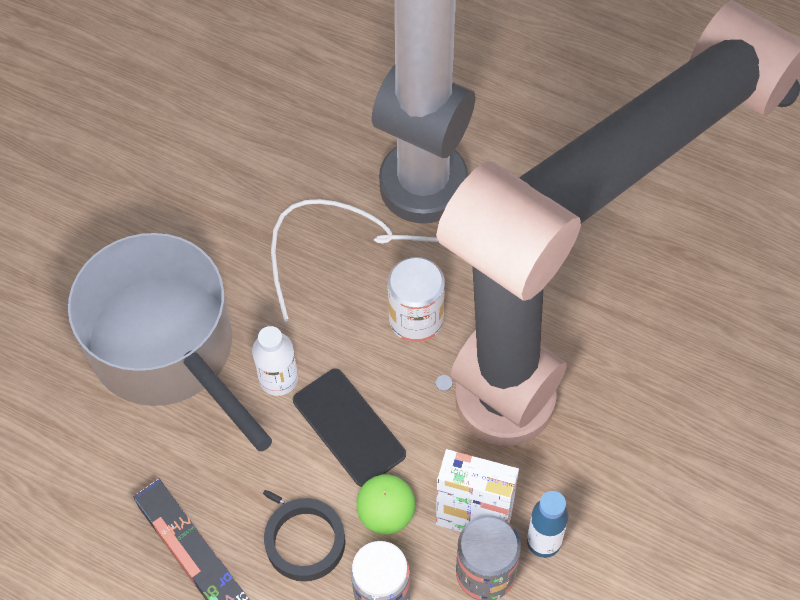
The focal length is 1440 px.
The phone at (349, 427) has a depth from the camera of 6.1ft.
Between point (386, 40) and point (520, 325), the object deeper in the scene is point (386, 40).
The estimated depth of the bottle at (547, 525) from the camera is 5.6ft.
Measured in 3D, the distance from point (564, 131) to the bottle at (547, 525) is 2.1ft.
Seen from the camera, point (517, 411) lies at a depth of 5.8ft.
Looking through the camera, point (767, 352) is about 6.3ft away.
